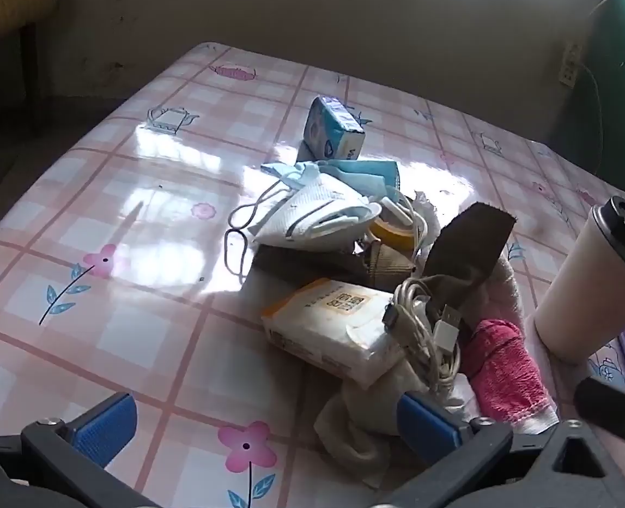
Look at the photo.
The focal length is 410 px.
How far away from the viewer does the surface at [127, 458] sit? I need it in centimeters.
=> 16.3 centimeters
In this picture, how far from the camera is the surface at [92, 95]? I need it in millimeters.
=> 1151 millimeters
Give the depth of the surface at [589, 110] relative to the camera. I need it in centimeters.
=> 101.8 centimeters
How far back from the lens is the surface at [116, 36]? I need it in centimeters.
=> 102.4 centimeters
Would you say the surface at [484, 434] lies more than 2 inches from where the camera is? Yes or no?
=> yes
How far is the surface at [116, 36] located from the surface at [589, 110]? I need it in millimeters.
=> 1487 millimeters
